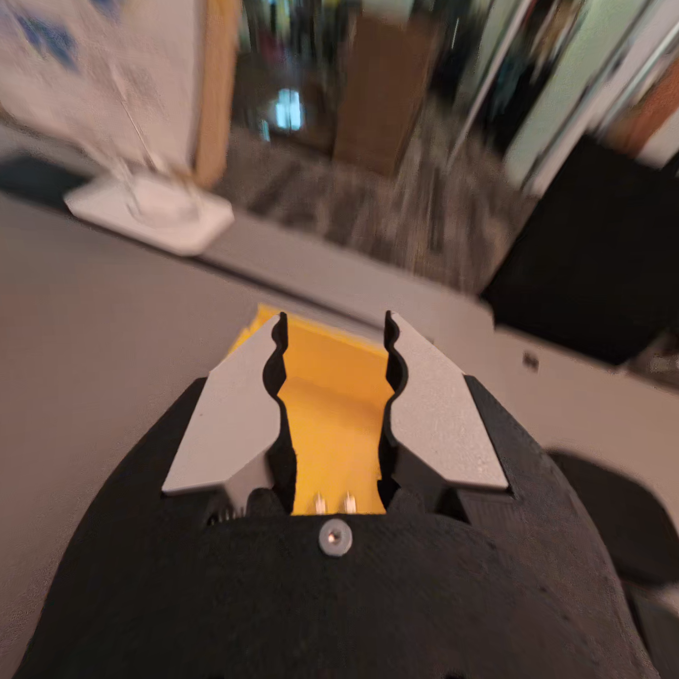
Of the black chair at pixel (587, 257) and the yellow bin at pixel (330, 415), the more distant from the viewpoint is the black chair.
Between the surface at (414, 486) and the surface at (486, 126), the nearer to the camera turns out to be the surface at (414, 486).
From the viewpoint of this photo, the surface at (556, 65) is 329.9 centimetres away.
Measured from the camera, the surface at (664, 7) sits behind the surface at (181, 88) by 193.2 centimetres.
